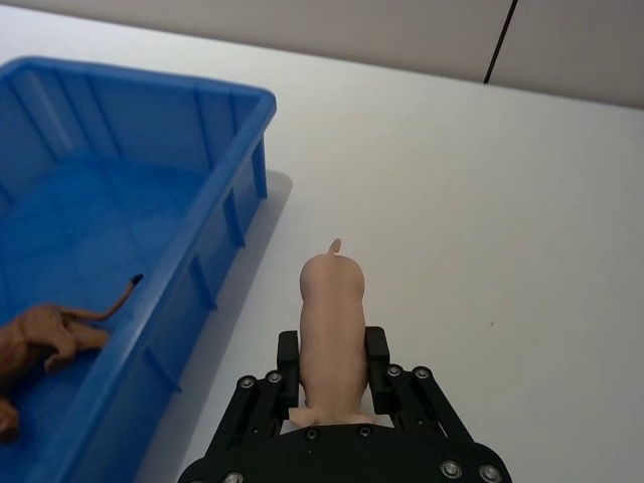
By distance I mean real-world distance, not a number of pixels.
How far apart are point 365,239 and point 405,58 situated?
251 millimetres

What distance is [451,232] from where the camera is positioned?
26.6cm

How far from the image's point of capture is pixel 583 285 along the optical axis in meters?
0.24

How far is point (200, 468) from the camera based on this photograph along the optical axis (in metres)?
0.10

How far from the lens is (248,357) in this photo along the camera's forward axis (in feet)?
0.67

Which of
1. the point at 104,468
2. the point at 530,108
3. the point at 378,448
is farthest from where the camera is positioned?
the point at 530,108

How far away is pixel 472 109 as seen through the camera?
14.51 inches

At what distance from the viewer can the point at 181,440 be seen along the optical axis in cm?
17.7

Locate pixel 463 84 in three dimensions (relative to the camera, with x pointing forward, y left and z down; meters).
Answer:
(0.398, -0.145, -0.160)

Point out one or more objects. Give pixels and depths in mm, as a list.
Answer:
- peach doll (332, 301): 166 mm

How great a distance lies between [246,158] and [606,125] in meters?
0.34

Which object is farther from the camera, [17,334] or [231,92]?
[231,92]

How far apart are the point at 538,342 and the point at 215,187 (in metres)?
0.19

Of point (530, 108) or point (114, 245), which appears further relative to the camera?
point (530, 108)

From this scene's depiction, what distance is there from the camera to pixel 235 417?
0.13 m

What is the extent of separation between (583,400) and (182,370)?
0.20 metres

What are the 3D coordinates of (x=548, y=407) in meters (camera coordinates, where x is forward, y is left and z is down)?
(0.193, -0.112, 0.081)

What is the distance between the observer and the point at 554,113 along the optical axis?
369mm
